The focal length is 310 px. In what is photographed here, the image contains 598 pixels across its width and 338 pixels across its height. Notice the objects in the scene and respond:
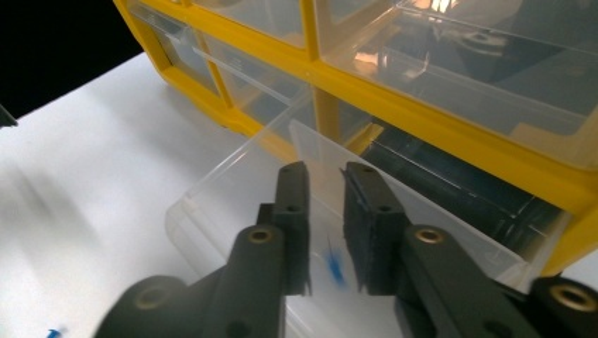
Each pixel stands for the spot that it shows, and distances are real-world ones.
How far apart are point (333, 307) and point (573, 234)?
0.439 feet

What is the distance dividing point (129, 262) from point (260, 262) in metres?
0.22

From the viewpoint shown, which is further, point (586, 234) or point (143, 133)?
point (143, 133)

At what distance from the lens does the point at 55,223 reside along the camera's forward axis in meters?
0.26

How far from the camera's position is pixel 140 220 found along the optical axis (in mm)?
254

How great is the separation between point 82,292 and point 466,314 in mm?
261

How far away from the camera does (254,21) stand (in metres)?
0.17

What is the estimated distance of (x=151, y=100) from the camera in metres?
0.35

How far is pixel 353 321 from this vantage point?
0.610 ft

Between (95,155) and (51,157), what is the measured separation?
52 millimetres

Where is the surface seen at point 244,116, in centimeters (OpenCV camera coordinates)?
(-4.9, -4.7, 27.8)

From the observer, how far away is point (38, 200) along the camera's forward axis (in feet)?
0.93

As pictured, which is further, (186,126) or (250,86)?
(186,126)

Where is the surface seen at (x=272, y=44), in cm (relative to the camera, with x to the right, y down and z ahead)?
(-1.4, -6.8, 16.6)

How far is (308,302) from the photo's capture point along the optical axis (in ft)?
0.64

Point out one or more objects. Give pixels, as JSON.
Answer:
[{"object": "blurred blue pushpin", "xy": [336, 266]}]

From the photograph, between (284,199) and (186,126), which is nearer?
(284,199)

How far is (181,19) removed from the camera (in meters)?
0.22
